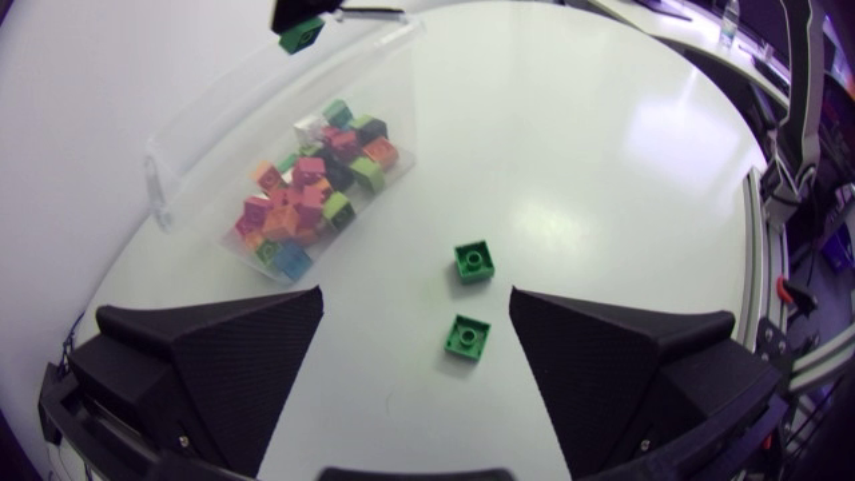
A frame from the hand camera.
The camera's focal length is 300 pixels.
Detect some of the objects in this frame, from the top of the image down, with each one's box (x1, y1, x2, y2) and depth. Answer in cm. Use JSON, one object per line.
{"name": "clear plastic container", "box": [144, 17, 421, 283], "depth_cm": 20.7}
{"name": "pink toy block", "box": [330, 130, 362, 163], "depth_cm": 26.6}
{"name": "orange toy block", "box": [363, 136, 399, 171], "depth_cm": 31.1}
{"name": "pink toy block", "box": [293, 158, 326, 188], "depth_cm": 24.6}
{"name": "pink toy block", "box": [252, 162, 285, 194], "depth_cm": 21.1}
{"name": "pink toy block", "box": [298, 186, 325, 228], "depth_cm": 27.6}
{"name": "pink toy block", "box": [243, 196, 273, 228], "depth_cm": 22.2}
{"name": "orange toy block", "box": [262, 206, 301, 242], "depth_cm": 25.4}
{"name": "orange toy block", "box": [294, 228, 319, 247], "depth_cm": 28.9}

